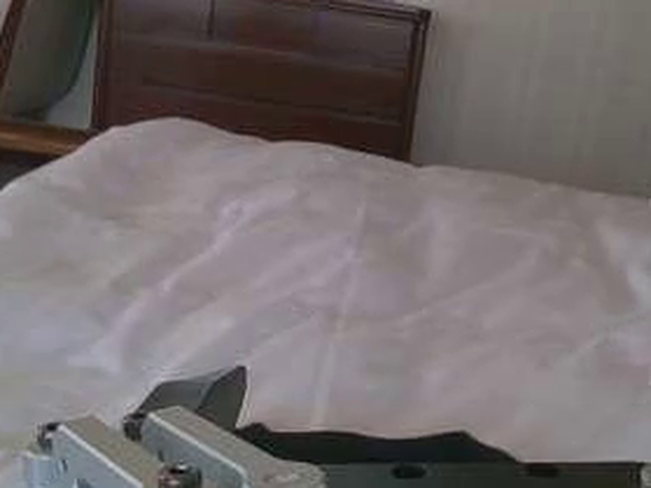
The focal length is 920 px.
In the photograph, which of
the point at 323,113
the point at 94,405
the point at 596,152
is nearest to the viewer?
the point at 94,405

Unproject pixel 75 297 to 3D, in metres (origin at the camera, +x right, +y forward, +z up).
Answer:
(-0.239, 0.923, -0.050)

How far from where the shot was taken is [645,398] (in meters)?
0.854

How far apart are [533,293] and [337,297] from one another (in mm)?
254

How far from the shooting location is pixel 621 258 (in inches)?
51.08

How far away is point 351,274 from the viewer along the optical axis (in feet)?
3.505

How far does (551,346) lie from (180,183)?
0.701 m

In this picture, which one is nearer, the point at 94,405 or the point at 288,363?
the point at 94,405

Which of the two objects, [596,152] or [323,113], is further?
[596,152]

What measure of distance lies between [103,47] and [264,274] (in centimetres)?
242.1

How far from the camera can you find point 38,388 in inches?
30.20

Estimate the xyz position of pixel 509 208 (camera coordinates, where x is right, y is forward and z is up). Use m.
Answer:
(0.298, 1.466, 0.057)

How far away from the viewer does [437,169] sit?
1.753 meters

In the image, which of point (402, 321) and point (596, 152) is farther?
point (596, 152)

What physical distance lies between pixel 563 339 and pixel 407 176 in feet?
2.345

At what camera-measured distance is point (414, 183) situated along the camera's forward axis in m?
1.592

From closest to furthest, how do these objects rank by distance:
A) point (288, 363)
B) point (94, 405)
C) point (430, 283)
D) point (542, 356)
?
point (94, 405)
point (288, 363)
point (542, 356)
point (430, 283)

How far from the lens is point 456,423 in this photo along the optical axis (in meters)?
0.765

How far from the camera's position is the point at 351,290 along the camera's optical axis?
1023 millimetres

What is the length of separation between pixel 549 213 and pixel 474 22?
2217mm

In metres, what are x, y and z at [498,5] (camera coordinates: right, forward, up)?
(0.681, 3.532, 0.938)

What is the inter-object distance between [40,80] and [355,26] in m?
1.127

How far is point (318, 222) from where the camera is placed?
48.84 inches
